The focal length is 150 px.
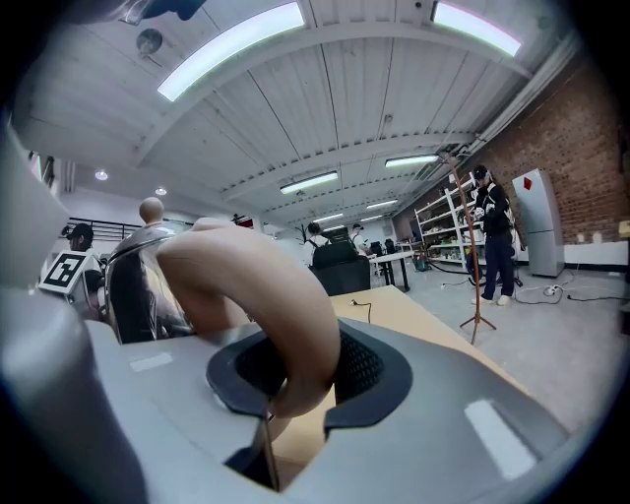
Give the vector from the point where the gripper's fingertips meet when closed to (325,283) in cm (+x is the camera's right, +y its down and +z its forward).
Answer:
(6.7, 13.8, 70.2)

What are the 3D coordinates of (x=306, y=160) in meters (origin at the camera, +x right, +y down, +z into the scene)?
(-0.102, -1.150, 1.775)

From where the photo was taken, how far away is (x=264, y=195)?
8.415ft

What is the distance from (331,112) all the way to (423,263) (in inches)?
117.30

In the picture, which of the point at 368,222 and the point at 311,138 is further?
the point at 368,222

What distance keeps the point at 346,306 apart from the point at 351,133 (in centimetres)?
180.5

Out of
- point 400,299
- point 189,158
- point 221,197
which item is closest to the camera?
point 400,299

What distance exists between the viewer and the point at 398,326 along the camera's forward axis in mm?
338

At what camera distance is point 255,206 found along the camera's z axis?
2908 millimetres

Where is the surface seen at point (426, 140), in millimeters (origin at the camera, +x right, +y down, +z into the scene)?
(1501, -1461, 1447)

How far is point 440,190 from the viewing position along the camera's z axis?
2.208 meters

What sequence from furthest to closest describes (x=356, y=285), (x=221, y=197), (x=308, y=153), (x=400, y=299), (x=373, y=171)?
(x=373, y=171)
(x=221, y=197)
(x=308, y=153)
(x=356, y=285)
(x=400, y=299)

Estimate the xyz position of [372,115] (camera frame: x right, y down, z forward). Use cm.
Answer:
(60.3, -138.8, 118.2)

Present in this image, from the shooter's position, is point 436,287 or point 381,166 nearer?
point 436,287

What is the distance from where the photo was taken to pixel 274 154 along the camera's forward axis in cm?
156.7

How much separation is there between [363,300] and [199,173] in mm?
2196

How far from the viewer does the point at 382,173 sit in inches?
98.44

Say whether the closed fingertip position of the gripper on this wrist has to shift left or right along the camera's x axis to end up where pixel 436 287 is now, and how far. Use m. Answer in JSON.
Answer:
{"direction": "right", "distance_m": 1.710}

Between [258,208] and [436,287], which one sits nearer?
[436,287]

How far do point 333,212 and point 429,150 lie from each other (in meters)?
2.475

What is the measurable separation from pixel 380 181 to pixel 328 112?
2112 mm

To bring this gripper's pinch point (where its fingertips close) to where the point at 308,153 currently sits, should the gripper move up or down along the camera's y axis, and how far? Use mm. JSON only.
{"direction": "up", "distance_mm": 1260}

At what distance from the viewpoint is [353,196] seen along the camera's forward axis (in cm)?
343.1

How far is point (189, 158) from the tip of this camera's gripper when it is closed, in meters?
2.011

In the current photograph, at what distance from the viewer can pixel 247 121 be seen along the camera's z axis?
1.028 metres

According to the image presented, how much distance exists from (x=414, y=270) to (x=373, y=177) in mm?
2171

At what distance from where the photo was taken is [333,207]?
366.9cm
